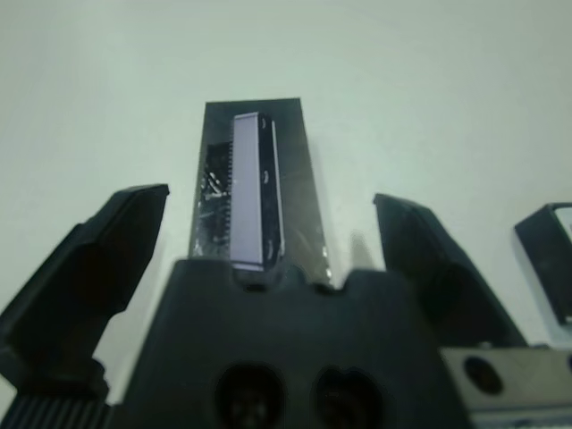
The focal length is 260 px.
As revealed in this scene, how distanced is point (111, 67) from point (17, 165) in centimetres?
10.2

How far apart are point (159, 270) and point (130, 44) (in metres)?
0.208

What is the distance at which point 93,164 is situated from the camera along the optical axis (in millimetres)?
156

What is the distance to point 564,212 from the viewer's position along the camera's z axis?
11.0 centimetres

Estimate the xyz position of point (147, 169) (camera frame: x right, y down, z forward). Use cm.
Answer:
(-7.1, -2.7, 15.3)

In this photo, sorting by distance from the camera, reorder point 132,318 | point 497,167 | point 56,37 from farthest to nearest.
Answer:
1. point 56,37
2. point 497,167
3. point 132,318

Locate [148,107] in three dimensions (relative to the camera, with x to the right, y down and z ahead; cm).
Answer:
(-8.3, -7.4, 18.0)

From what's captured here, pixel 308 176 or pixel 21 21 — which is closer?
pixel 308 176

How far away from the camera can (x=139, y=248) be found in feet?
0.290

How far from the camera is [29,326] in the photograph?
0.051 metres

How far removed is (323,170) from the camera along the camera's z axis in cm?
15.0

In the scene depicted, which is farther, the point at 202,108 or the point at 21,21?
the point at 21,21

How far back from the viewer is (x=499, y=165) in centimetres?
14.9

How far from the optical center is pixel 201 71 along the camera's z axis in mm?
199

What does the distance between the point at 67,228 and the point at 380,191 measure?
0.539 ft

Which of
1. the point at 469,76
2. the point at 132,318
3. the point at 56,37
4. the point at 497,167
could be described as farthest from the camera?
the point at 56,37

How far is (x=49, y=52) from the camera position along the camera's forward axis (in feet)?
0.727

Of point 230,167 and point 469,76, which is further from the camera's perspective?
point 469,76

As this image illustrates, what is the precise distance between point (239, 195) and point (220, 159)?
0.023m

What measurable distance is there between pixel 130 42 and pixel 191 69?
0.237 feet

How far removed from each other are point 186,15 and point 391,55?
187 mm

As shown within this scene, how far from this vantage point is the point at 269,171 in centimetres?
11.9

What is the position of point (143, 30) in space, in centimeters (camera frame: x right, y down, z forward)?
(-11.3, -16.4, 23.2)
